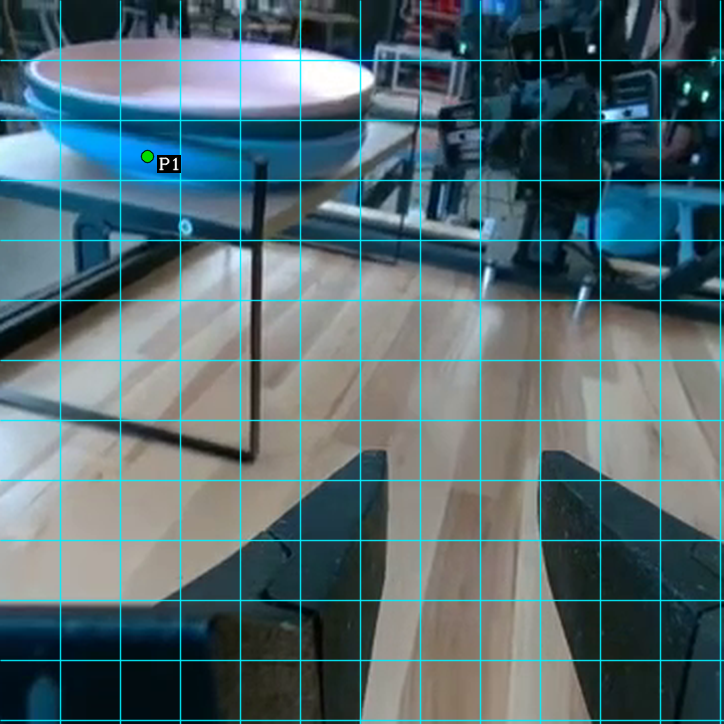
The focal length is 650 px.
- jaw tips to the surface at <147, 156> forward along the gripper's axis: 23.8 centimetres.
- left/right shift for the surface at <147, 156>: 14.1 centimetres left.
